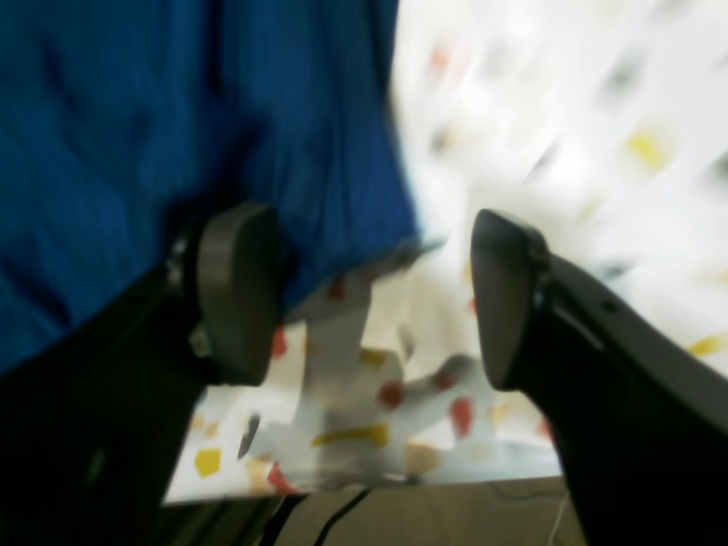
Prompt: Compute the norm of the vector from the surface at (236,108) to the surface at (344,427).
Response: 11.5 cm.

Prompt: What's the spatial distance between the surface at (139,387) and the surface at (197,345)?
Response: 1.7 cm.

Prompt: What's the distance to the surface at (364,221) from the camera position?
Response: 12.5 cm.

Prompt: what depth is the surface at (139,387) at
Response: 7.2 cm.

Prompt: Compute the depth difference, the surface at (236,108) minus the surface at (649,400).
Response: 7.6 cm.

